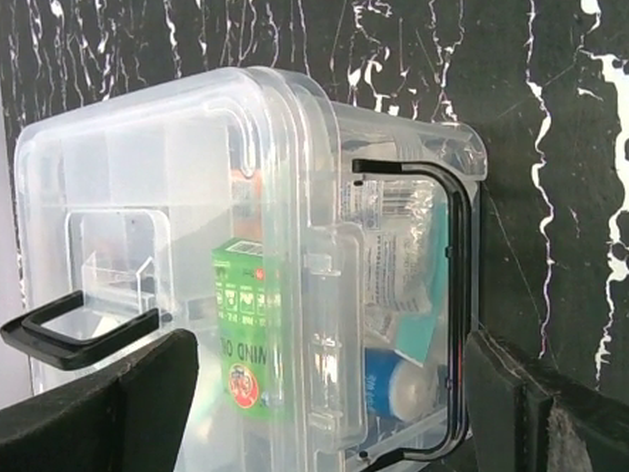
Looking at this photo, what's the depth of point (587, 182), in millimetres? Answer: 224 millimetres
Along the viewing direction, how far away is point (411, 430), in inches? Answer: 8.6 inches
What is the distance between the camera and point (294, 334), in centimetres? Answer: 17.0 centimetres
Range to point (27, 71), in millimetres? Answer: 640 millimetres
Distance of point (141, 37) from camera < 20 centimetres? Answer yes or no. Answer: no
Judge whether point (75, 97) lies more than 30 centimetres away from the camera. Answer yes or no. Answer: yes
